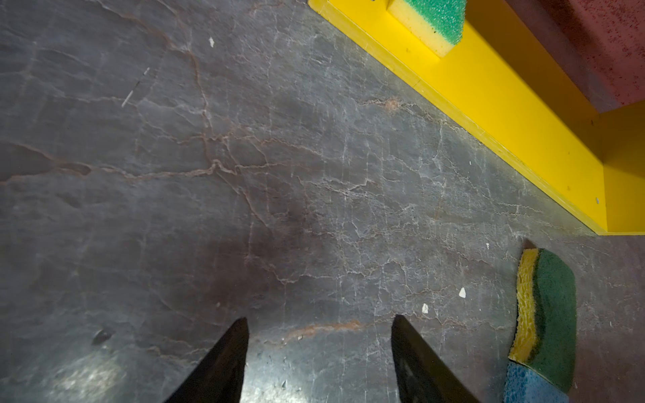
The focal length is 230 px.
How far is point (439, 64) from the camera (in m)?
0.216
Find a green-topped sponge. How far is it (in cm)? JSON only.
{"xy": [433, 18], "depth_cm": 19.2}
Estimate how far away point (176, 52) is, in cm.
13.1
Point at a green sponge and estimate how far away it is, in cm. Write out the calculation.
Location: (543, 349)
Edge pixels: (540, 374), (553, 253)
Size in the image = sqrt((553 - 540)**2 + (374 - 253)**2) = 122 px
True size ~ 11.1 cm
Distance from the camera = focal length * true size / size in the image = 230 * 11.1 / 122 = 20.9 cm
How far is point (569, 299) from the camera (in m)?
0.235
